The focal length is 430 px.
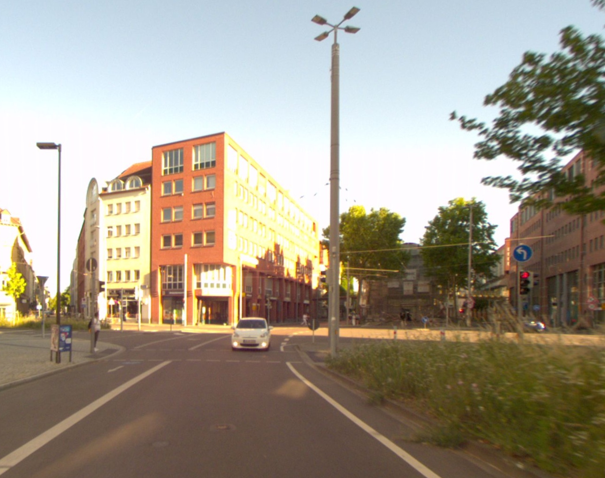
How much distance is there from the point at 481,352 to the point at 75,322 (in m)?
33.1

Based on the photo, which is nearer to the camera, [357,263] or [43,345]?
[43,345]

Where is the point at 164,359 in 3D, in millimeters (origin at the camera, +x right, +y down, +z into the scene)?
(-5171, 4446, 14901)

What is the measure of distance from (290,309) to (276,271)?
1327 centimetres

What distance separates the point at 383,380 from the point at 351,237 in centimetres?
5079

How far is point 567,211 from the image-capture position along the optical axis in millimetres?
6058

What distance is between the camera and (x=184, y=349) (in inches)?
755

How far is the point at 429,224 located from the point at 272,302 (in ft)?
85.3

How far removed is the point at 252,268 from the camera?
57349 mm

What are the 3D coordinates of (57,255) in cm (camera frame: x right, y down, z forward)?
(-782, 37, 1238)

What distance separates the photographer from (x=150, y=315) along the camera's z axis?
163 feet

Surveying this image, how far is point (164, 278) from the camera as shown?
50915 millimetres

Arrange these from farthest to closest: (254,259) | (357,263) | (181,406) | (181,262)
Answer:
(357,263) > (254,259) > (181,262) > (181,406)

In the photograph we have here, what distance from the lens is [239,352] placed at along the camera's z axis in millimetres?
17238

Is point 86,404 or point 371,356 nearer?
point 86,404

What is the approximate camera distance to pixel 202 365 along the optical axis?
42.3 ft

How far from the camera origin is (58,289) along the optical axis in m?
12.1

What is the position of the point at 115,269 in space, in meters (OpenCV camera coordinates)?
(-24.28, 3.48, 51.77)

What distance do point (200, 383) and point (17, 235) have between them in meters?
67.0

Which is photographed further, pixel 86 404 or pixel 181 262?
pixel 181 262

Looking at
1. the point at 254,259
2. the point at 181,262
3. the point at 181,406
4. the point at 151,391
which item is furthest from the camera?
the point at 254,259

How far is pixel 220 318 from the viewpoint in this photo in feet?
186

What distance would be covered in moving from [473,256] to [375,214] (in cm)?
1355
